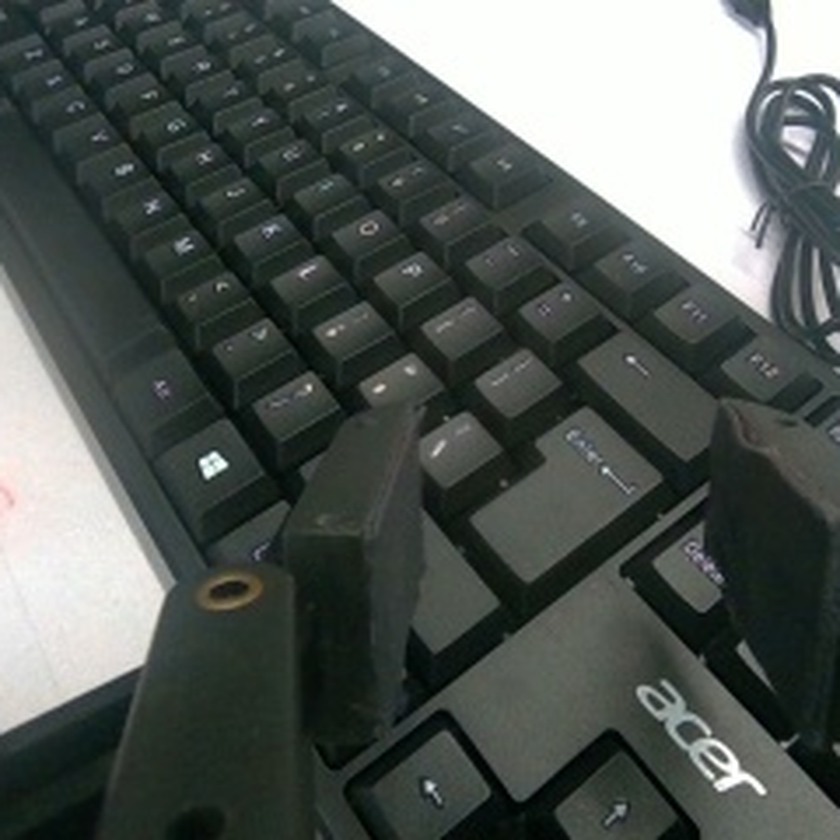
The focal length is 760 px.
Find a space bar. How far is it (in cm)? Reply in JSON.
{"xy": [120, 334], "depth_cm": 16.7}
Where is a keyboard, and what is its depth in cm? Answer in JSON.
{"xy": [295, 253], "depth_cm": 17.9}
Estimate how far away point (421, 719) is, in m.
0.121
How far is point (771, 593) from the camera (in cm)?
8.1
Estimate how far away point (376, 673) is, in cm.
7.6
